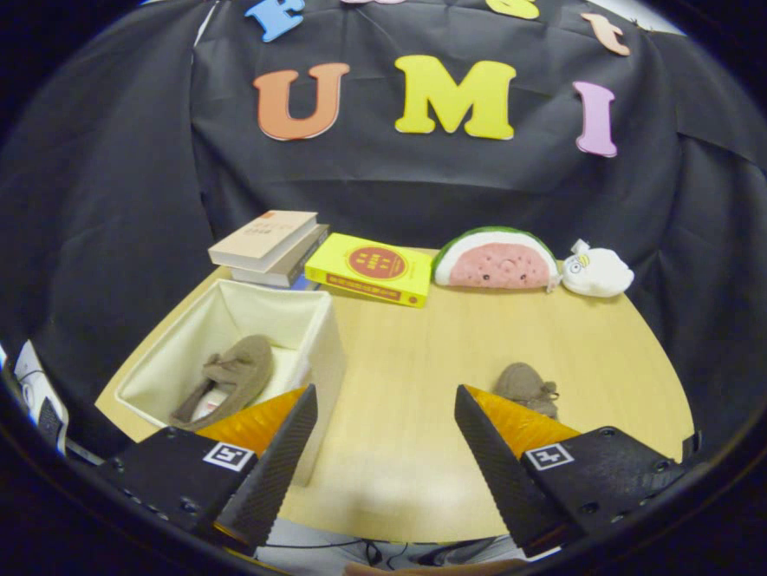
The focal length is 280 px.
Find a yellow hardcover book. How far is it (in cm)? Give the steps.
Pixel: (382, 271)
Edge pixels: (313, 254), (429, 283)
Size in pixels = √((429 - 313)² + (283 - 254)²) = 120 px
Actual size ≈ 26.4 cm
Depth = focal length · actual size / size in pixels = 280 · 26.4 / 120 = 61.6 cm
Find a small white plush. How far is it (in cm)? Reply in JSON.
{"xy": [598, 275], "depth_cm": 53.0}
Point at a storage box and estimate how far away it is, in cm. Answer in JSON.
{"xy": [239, 310], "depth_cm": 39.1}
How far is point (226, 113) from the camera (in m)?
0.728
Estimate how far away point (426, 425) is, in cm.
31.8
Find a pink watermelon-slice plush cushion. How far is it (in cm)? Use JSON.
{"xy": [494, 258], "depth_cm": 57.8}
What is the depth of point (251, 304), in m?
0.379
